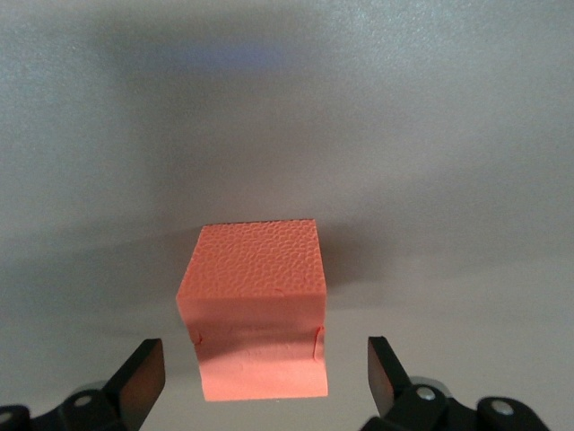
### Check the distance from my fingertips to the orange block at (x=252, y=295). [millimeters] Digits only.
36

